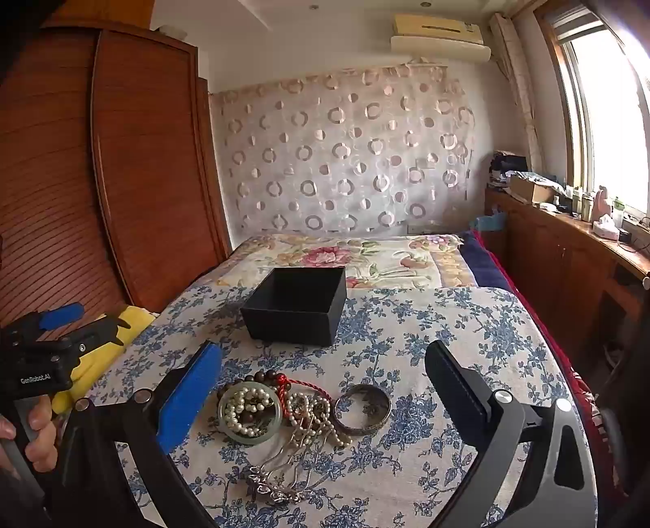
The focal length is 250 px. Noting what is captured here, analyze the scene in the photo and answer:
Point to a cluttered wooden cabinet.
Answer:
[568, 252]

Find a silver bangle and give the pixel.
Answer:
[362, 410]

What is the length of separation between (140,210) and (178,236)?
0.29 meters

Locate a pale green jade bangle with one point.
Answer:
[249,418]

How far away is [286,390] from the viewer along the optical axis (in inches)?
10.16

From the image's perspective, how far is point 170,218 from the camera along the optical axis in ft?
3.46

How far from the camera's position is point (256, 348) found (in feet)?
1.11

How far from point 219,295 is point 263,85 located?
2200 millimetres

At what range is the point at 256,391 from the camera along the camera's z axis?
0.24m

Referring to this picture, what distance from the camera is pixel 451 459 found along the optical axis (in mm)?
160

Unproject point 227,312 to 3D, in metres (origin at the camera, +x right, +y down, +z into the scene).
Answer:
(-0.177, 0.071, 0.433)

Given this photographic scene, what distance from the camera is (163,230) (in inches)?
39.57

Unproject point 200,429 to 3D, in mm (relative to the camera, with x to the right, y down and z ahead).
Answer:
(-139, 176, 217)

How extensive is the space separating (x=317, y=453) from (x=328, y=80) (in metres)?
2.36

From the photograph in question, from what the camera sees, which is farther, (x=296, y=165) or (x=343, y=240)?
(x=296, y=165)

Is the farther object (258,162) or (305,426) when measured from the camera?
(258,162)

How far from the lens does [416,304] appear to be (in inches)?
15.22

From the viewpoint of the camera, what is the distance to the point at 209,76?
173.9 centimetres

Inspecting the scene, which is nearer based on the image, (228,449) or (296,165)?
(228,449)

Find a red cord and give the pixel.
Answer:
[302,384]

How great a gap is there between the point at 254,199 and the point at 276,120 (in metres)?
0.78
